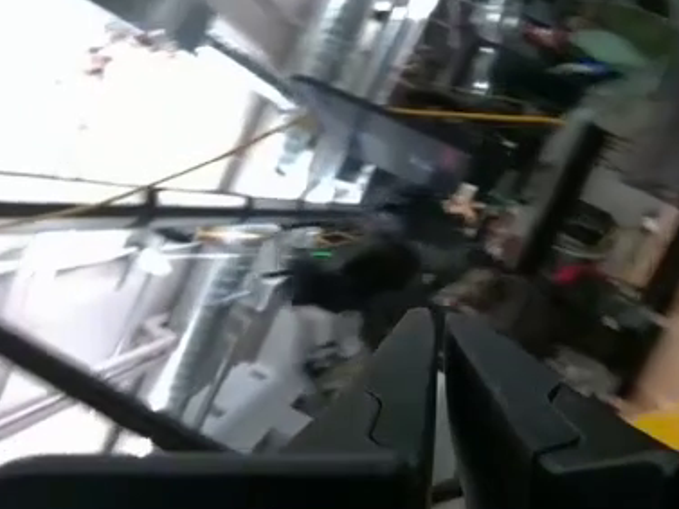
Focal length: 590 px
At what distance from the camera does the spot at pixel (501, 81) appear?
Approximately 423 centimeters.
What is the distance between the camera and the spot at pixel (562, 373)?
The spot at pixel (562, 373) sits about 71 centimeters away.
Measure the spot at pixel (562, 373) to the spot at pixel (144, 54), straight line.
Roughly 318 centimeters in a straight line.
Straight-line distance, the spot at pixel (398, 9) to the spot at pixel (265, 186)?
Somewhere around 169 centimeters.
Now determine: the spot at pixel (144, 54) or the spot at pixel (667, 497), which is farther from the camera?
The spot at pixel (144, 54).
